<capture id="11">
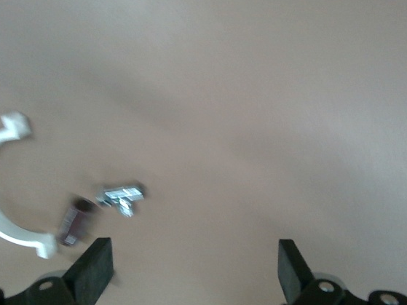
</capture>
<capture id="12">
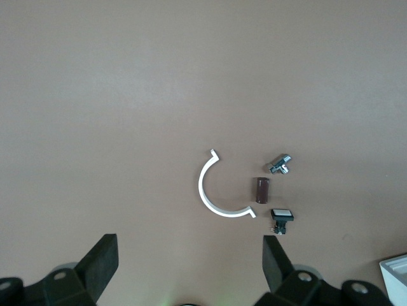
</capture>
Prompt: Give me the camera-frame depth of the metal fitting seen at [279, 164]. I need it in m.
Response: 0.595 m

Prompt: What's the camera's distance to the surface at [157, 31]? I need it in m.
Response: 0.578 m

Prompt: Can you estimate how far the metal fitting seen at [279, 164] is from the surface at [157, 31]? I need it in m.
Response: 0.429 m

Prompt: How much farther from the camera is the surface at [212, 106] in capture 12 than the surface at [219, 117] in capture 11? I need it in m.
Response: 0.249 m

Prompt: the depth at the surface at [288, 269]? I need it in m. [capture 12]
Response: 0.114 m

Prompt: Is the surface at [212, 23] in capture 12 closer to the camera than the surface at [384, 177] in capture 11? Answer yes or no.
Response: no

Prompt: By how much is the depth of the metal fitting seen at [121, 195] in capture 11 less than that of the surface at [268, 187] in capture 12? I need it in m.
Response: 0.253 m

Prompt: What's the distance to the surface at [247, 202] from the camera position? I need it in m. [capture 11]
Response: 0.375 m

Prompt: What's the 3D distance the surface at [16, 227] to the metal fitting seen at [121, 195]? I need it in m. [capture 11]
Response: 0.173 m

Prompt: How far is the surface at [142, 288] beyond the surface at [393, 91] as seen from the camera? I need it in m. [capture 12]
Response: 0.106 m

